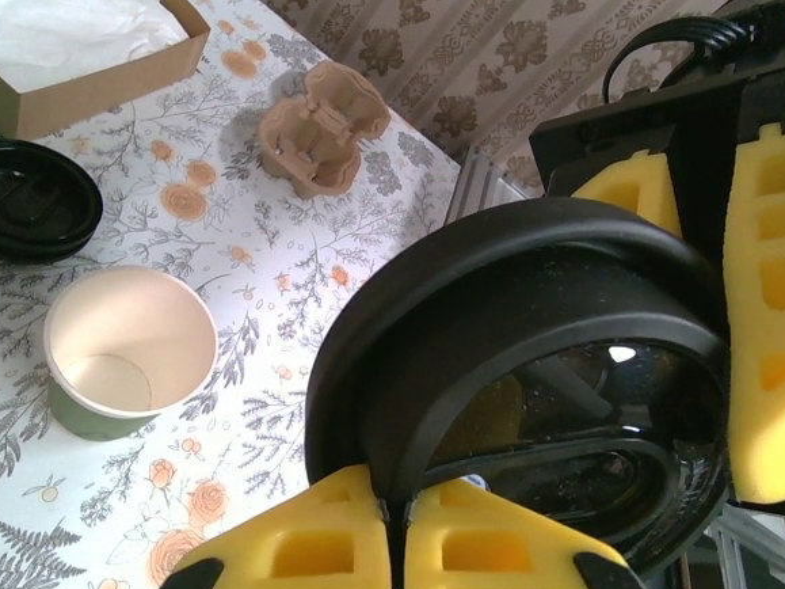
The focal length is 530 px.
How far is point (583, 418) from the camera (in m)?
0.09
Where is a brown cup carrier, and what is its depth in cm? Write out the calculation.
Position in the image: (319, 129)
Endpoints: (281, 100), (360, 155)
Apparent span = √((360 - 281)² + (155 - 100)²) = 96 px
Actual span ≈ 9.8 cm
Distance = focal length · actual span / apparent span = 530 · 9.8 / 96 = 54.1 cm
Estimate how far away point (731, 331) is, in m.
0.08
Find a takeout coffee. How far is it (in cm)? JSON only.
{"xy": [130, 350], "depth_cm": 36.9}
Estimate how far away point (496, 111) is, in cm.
76.7
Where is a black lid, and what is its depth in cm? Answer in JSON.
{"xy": [519, 318], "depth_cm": 7.6}
